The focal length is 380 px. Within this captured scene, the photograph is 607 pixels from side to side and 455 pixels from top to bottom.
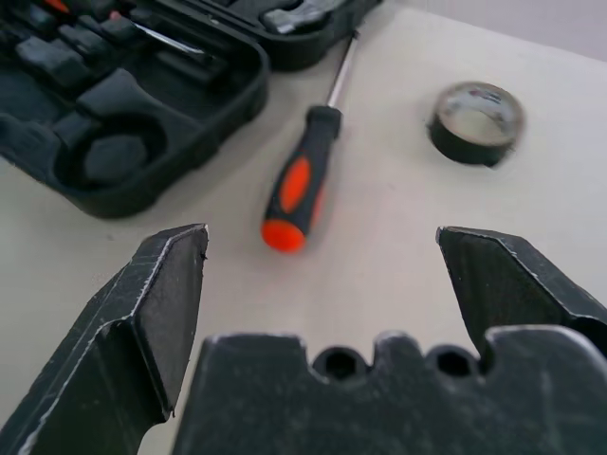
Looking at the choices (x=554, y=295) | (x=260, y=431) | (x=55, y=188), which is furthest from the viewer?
(x=55, y=188)

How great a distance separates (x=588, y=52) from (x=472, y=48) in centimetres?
8.7

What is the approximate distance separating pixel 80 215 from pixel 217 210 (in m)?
0.076

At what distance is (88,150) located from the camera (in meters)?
0.204

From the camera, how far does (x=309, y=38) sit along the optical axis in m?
0.247

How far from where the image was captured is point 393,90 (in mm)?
259

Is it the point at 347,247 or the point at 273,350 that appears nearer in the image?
the point at 273,350

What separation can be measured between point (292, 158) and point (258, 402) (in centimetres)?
17.6

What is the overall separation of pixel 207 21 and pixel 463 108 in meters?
0.176

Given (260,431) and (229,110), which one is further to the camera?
(229,110)

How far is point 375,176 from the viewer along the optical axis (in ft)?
0.727

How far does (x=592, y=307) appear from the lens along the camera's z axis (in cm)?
6.1

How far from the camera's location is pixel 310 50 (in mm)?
255

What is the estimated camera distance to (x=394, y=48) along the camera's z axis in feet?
0.926

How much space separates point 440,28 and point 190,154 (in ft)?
0.746

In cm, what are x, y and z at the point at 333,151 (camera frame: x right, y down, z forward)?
(2.0, -4.6, 23.1)

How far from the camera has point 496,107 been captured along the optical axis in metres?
0.239

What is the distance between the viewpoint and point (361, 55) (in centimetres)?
27.7

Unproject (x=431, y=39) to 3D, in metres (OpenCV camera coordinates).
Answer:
(0.100, -0.144, 0.288)

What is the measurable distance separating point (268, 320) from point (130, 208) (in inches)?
3.81

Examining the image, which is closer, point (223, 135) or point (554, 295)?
point (554, 295)

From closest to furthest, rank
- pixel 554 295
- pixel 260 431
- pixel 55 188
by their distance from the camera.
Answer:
1. pixel 260 431
2. pixel 554 295
3. pixel 55 188

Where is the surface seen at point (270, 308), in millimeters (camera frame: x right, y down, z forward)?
(-15, 40, 180)
